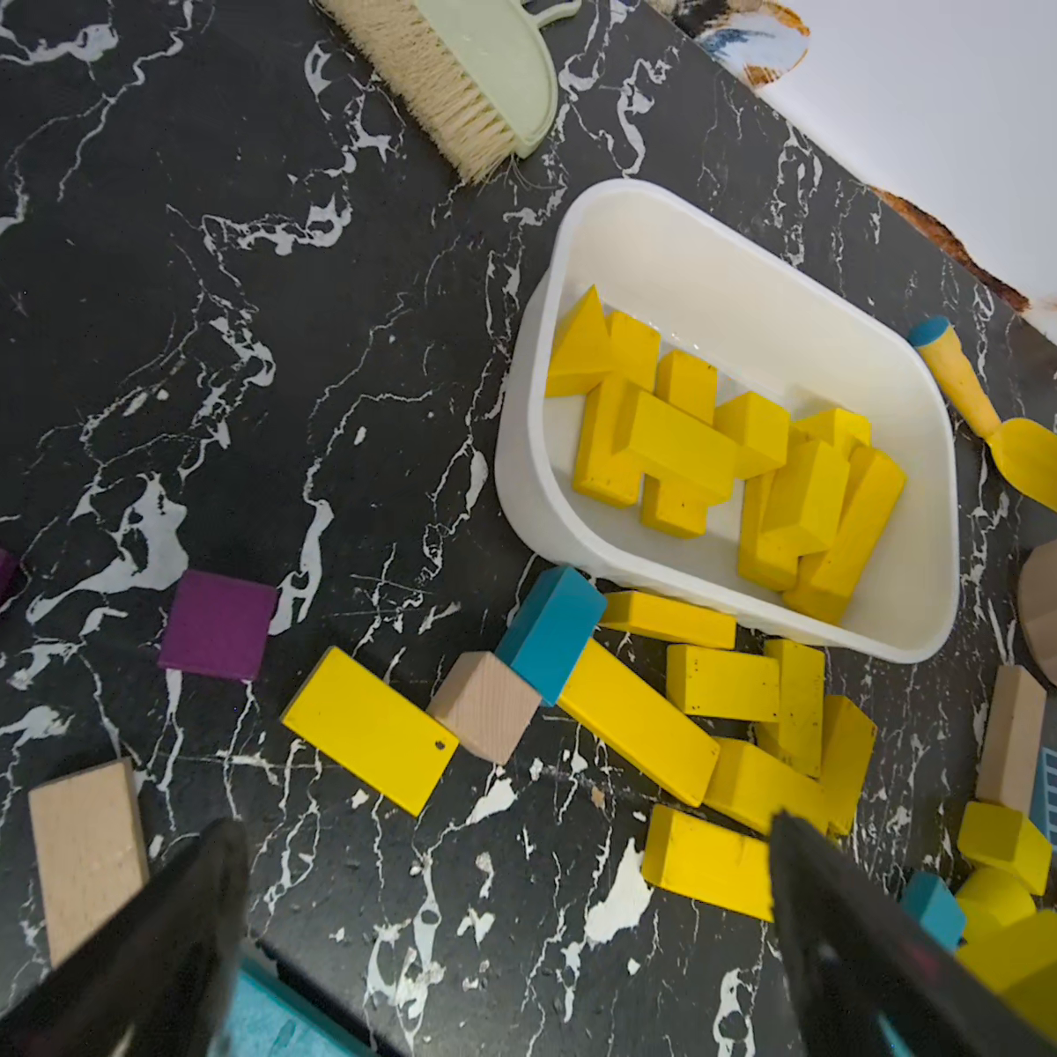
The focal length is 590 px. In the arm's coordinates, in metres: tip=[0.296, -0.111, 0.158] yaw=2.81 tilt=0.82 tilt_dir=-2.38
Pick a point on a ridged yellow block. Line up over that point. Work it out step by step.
Ridged yellow block: pixel (709, 864)
Going straight down, the gripper lands at: (348, 754)
Offset right in the image ≈ 0.160 m
Offset up in the image ≈ -0.052 m
Image right, in the arm's axes = (cos(yaw), sin(yaw)) = (cos(2.81), sin(2.81)) = (-0.946, 0.326)
Image up, in the arm's axes = (-sin(yaw), cos(yaw)) = (-0.326, -0.946)
Move = offset right × image right + offset up × image up = 0.160 × (-0.946, 0.326) + (-0.052) × (-0.326, -0.946) = (-0.134, 0.101) m
Goal = tip + move = (0.296, -0.111) + (-0.134, 0.101) = (0.162, -0.010) m
Distance to move = √((-0.134)² + 0.101²) = 0.168 m
Lined up before the move (within 0.02 m)? 0.168 ≥ 0.02, so no
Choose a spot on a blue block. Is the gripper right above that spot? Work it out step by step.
Blue block: pixel (557, 622)
Going straight down, the gripper lands at: (348, 754)
Offset right in the image ≈ 0.079 m
Offset up in the image ≈ 0.044 m
Image right, in the arm's axes = (cos(yaw), sin(yaw)) = (cos(2.81), sin(2.81)) = (-0.946, 0.326)
Image up, in the arm's axes = (-sin(yaw), cos(yaw)) = (-0.326, -0.946)
Move = offset right × image right + offset up × image up = 0.079 × (-0.946, 0.326) + 0.044 × (-0.326, -0.946) = (-0.089, -0.016) m
Goal = tip + move = (0.296, -0.111) + (-0.089, -0.016) = (0.207, -0.127) m
Distance to move = √((-0.089)² + (-0.016)²) = 0.090 m
Lined up (within 0.02 m)? 0.090 ≥ 0.02, so no
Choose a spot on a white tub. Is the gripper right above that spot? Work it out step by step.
White tub: pixel (733, 306)
Going straight down, the gripper lands at: (348, 754)
Offset right in the image ≈ 0.177 m
Offset up in the image ≈ 0.196 m
Image right, in the arm's axes = (cos(yaw), sin(yaw)) = (cos(2.81), sin(2.81)) = (-0.946, 0.326)
Image up, in the arm's axes = (-sin(yaw), cos(yaw)) = (-0.326, -0.946)
Move = offset right × image right + offset up × image up = 0.177 × (-0.946, 0.326) + 0.196 × (-0.326, -0.946) = (-0.231, -0.128) m
Goal = tip + move = (0.296, -0.111) + (-0.231, -0.128) = (0.065, -0.239) m
Distance to move = √((-0.231)² + (-0.128)²) = 0.264 m
Lined up (within 0.02 m)? 0.264 ≥ 0.02, so no
